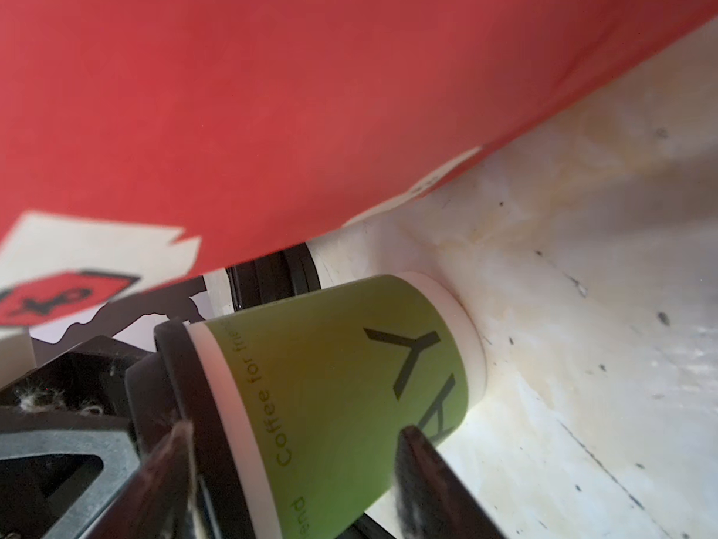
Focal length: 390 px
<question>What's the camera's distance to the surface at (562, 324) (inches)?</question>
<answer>5.4 inches.</answer>
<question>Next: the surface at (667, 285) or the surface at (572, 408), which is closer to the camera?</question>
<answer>The surface at (667, 285).</answer>
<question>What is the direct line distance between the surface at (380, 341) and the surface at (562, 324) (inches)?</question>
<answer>2.2 inches.</answer>
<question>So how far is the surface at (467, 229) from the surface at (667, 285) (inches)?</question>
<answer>2.3 inches.</answer>
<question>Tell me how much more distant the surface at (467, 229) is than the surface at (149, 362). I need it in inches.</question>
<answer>1.4 inches.</answer>
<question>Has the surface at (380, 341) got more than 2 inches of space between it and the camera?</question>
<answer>Yes.</answer>
